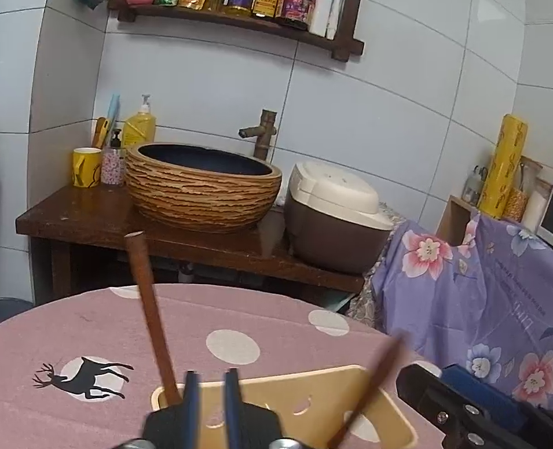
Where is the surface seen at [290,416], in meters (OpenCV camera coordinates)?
(0.013, 0.121, 0.204)

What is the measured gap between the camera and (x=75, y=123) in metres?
0.867

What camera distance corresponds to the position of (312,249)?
734 millimetres

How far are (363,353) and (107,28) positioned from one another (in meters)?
1.116

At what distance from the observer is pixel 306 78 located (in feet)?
3.463

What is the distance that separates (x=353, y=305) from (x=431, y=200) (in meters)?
0.675

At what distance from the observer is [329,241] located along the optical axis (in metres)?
0.712

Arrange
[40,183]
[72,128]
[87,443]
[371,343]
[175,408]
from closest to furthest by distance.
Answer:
1. [175,408]
2. [87,443]
3. [371,343]
4. [40,183]
5. [72,128]

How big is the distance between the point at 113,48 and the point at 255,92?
0.466m

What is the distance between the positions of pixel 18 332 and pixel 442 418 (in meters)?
0.438

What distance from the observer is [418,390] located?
14.2 centimetres

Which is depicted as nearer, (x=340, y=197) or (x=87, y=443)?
(x=87, y=443)

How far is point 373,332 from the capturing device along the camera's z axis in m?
0.563

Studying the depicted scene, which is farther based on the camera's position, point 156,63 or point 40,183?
point 156,63

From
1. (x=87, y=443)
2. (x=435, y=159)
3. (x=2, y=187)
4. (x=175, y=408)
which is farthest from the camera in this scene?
(x=435, y=159)

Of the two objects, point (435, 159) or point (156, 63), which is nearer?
point (156, 63)

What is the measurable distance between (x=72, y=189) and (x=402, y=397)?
0.949 meters

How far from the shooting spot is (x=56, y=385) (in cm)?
28.5

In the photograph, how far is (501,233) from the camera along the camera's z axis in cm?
94.9

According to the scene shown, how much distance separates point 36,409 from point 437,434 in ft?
1.549

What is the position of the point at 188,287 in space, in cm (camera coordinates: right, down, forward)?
(-13.7, 9.8, 53.8)

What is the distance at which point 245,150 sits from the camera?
3.622 ft

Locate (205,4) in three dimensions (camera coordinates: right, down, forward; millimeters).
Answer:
(-166, -643, 870)
